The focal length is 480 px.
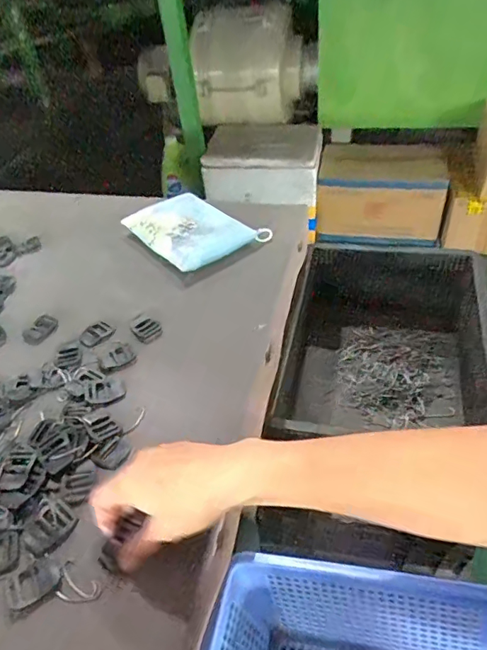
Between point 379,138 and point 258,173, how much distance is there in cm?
61.0

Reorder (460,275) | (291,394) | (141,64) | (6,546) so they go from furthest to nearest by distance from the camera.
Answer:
(141,64)
(460,275)
(291,394)
(6,546)

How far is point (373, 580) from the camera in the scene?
38.5 centimetres

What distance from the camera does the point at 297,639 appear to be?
0.453 m

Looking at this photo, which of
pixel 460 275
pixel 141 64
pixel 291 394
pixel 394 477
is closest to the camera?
pixel 394 477

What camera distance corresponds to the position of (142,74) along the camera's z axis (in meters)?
1.856

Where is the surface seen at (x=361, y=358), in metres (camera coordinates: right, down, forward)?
(0.177, 0.050, 0.727)

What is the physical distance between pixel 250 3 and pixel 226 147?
0.456m

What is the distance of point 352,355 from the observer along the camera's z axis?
0.737 metres

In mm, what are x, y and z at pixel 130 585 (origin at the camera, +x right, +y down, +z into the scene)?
(-82, 190, 354)

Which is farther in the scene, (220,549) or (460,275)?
(460,275)

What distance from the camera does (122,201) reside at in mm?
825

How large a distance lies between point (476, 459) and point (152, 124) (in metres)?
1.939

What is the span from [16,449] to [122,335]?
0.524 ft

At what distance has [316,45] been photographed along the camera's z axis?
152.5 centimetres

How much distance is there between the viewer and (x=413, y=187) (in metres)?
1.674

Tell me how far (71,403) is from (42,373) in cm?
6.2

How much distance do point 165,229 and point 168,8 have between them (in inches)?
39.80

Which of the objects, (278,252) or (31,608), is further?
(278,252)

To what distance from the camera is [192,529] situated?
12.93 inches

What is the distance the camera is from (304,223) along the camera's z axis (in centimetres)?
69.0

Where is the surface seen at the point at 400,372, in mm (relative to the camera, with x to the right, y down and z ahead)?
(226, 69, 696)

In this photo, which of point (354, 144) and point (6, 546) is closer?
point (6, 546)
